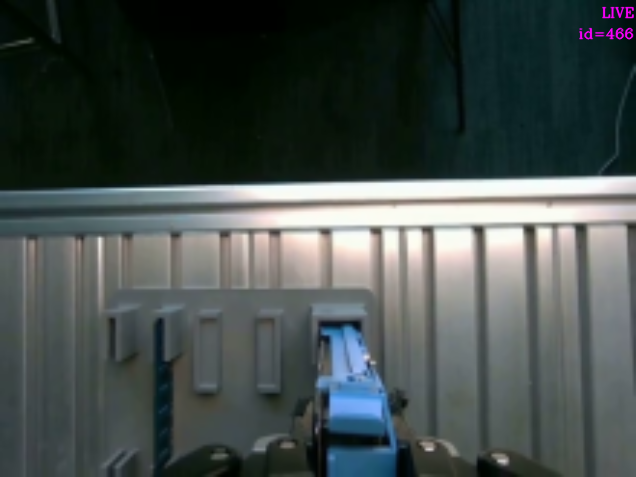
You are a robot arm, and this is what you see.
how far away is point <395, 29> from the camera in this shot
approx. 111.2 cm

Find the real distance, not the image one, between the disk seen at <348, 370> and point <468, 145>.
approx. 105.4 cm

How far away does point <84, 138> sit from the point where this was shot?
approx. 113.7 cm

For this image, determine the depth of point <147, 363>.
approx. 29.9 cm

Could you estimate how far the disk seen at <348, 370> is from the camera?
approx. 17.9 cm

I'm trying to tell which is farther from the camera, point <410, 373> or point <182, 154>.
point <182, 154>

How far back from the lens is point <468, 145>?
approx. 109.4 cm

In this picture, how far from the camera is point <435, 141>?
approx. 109.6 cm

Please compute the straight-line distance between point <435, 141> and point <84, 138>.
approx. 101.0 cm

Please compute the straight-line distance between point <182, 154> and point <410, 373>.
approx. 100.7 cm

